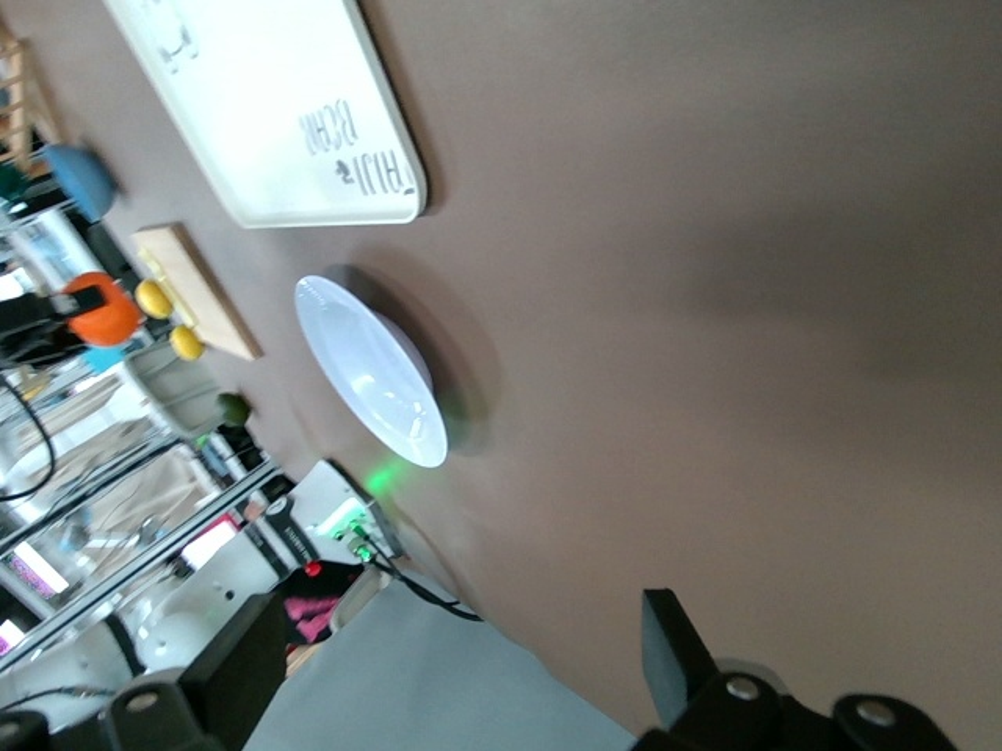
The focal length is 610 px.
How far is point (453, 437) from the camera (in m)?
0.61
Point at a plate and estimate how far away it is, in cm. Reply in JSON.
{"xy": [368, 366], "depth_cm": 63.7}
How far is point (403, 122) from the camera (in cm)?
36.6
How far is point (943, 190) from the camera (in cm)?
19.3
